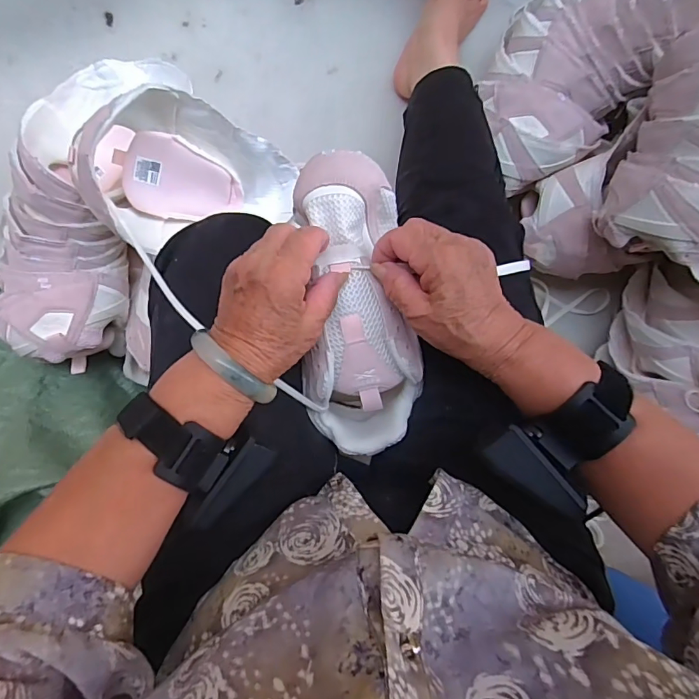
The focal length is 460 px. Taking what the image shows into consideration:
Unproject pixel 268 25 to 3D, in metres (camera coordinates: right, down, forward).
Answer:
(-0.118, -0.471, 0.637)

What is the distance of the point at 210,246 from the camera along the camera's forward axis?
359 millimetres

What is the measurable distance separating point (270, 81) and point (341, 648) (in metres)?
0.688

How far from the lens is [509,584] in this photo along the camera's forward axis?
24.2 cm

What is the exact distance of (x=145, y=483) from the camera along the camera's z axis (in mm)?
257

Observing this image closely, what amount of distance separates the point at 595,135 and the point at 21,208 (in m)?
0.676

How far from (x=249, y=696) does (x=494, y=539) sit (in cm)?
18.0

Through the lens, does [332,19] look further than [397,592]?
Yes

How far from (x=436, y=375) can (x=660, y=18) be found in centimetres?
47.6

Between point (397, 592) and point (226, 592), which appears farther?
point (226, 592)

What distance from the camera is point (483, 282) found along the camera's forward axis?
0.984 ft

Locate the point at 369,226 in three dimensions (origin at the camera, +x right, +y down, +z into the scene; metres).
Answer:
(0.015, -0.097, 0.360)

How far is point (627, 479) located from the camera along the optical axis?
282 mm

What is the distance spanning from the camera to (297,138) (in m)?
0.643

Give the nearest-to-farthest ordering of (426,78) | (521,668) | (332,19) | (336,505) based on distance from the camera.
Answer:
(521,668), (336,505), (426,78), (332,19)

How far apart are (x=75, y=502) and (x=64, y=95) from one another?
50.5 cm

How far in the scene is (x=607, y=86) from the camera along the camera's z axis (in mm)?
542

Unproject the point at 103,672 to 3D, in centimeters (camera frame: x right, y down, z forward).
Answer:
(-11.9, 15.5, 23.0)

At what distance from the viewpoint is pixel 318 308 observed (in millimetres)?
311

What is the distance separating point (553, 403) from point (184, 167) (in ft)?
1.390

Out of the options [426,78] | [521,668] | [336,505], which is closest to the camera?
[521,668]

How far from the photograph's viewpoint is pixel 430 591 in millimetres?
226

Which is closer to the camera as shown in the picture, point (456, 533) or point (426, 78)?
point (456, 533)
